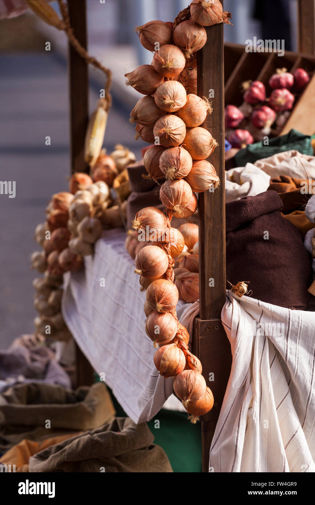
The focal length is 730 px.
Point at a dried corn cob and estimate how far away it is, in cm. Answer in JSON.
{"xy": [95, 133], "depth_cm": 215.8}
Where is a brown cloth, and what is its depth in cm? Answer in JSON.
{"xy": [105, 451], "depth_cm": 151.8}
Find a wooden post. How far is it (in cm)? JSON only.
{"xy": [211, 242], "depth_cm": 125.4}
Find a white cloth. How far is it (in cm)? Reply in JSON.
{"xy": [118, 327], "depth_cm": 167.0}
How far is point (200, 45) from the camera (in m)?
1.20
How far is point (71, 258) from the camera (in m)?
1.99
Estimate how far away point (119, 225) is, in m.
1.95
